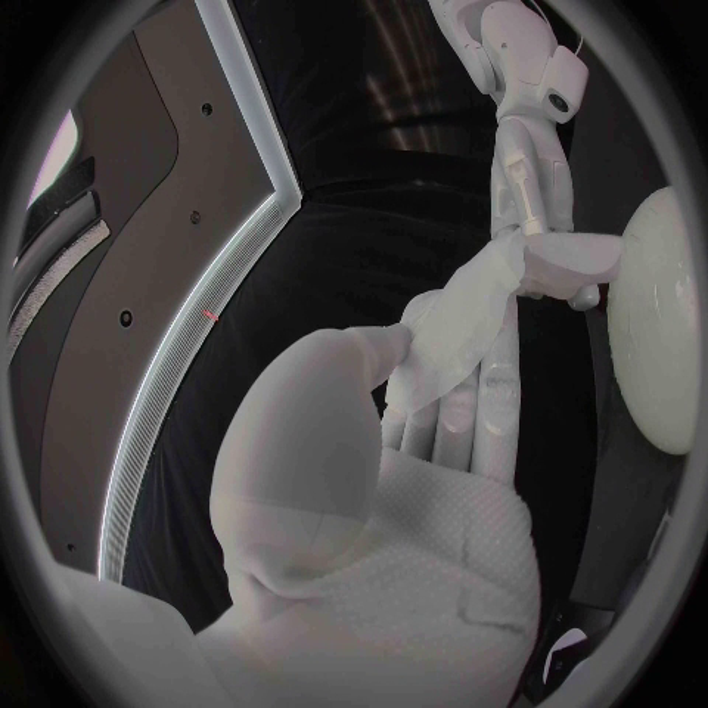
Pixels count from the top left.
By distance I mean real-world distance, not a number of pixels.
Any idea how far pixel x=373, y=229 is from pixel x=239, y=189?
35.1 inches
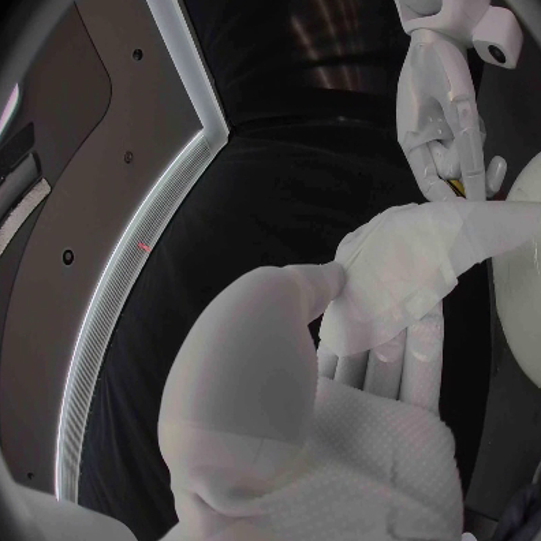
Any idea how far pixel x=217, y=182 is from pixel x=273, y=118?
21.9 inches
